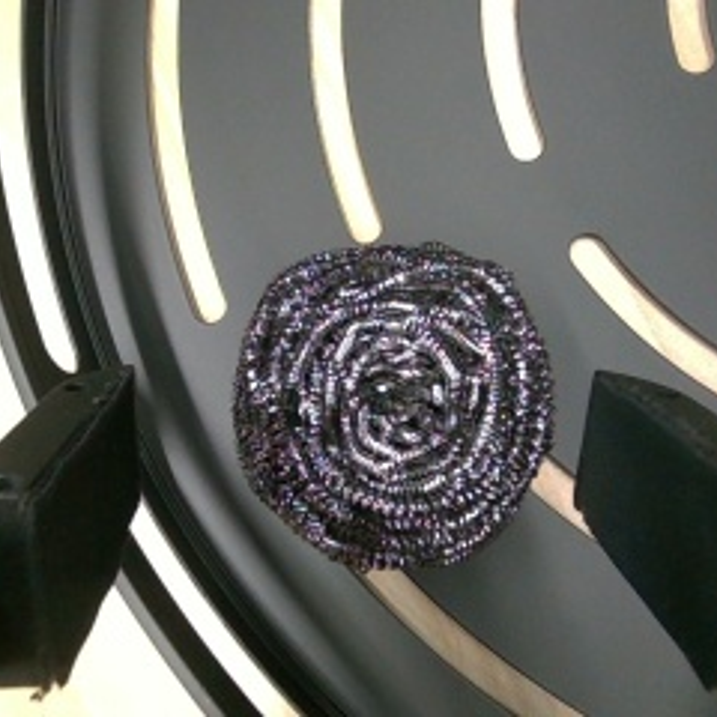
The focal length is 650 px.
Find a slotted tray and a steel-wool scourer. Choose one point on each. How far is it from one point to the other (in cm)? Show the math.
Slotted tray: pixel (619, 135), depth ~ 14.4 cm
Steel-wool scourer: pixel (392, 404), depth ~ 10.8 cm
Offset across the image ~ 8.1 cm
Depth offset = 14.4 - 10.8 = 3.6 cm
Straight-line distance = sqrt(offset across the image**2 + depth offset**2) = sqrt(8.1**2 + 3.6**2) = 8.9 cm
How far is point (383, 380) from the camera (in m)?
0.108
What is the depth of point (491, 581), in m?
0.142
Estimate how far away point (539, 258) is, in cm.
14.5
